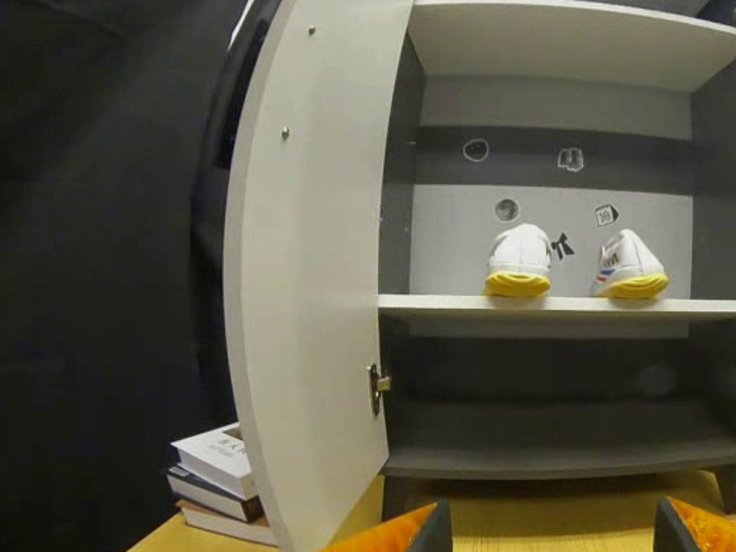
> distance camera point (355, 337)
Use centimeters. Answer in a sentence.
It's 48.1cm away.
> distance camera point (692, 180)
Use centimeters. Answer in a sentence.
It's 62.9cm away.
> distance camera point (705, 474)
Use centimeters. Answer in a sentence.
It's 46.2cm away.
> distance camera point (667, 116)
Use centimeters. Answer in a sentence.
It's 64.3cm away.
